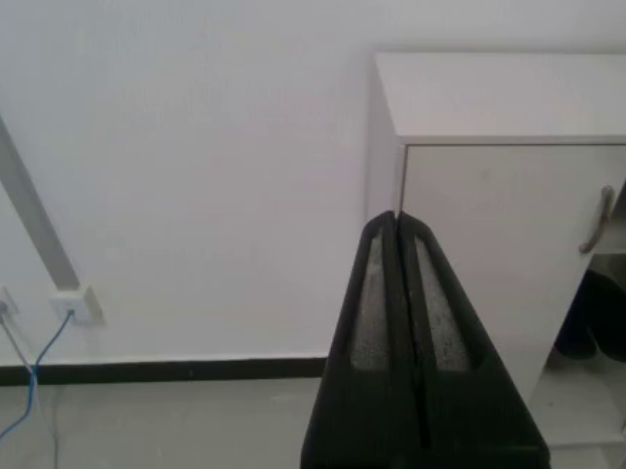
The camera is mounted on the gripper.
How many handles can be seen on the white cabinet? One handle
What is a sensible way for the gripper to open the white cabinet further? Grasp the handle and pull gently
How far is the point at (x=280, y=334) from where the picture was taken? Estimated at 97.5 centimetres.
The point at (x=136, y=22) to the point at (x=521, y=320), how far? Estimated: 61.0 centimetres.
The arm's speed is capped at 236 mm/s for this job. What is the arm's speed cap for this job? The arm's speed is capped at 236 mm/s.
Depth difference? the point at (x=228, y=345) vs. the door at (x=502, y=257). The point at (x=228, y=345) sits 50.0 centimetres further back.
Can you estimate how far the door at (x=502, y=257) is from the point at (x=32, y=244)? I get 76.1 centimetres.
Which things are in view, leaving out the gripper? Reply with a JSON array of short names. ["white cabinet", "cabinet handle", "wall", "black baseboard", "floor", "wall sockets", "blue cable", "grey cable", "grey strip on wall", "dark items inside cabinet"]
